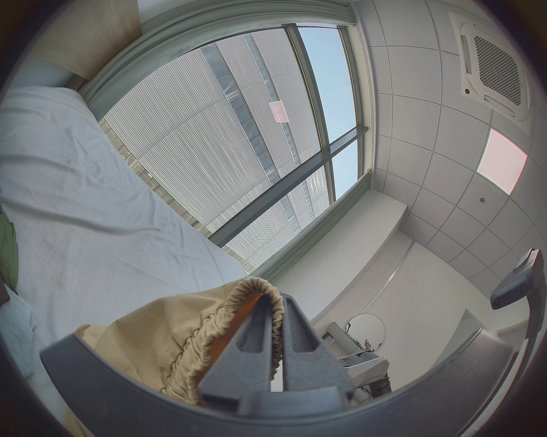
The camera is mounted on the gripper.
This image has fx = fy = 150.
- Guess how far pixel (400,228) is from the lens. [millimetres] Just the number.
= 2357
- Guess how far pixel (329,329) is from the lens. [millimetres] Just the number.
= 1715
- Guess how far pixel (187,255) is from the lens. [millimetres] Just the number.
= 678
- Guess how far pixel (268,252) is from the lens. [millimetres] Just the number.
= 1874
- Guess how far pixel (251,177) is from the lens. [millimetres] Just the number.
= 1326
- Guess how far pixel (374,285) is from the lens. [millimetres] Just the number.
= 2051
